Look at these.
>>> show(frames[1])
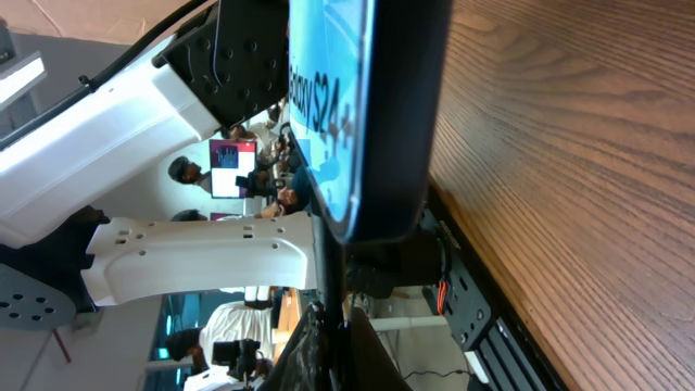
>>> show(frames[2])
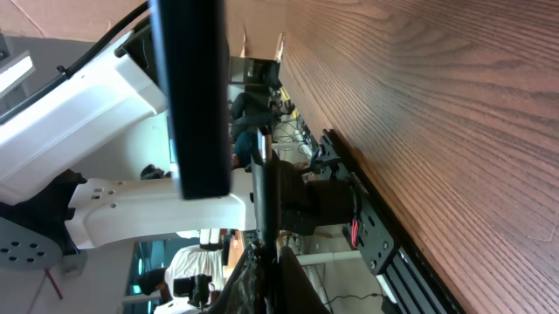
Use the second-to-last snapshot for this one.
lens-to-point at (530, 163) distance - 0.3 meters
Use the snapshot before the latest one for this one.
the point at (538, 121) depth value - 0.3 meters
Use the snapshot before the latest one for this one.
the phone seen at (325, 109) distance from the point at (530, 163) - 0.3 meters
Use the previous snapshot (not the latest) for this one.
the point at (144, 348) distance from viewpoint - 4.0 meters
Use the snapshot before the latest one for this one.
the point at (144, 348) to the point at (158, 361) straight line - 0.2 meters
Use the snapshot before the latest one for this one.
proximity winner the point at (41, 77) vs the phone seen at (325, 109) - The phone seen at (325, 109)
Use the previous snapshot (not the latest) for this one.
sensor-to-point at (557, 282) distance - 0.3 meters
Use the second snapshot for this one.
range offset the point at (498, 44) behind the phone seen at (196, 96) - 0.2 meters
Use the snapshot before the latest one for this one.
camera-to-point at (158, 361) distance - 4.0 meters
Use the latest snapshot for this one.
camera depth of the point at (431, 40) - 0.3 meters
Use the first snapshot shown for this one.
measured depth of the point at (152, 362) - 3.9 meters
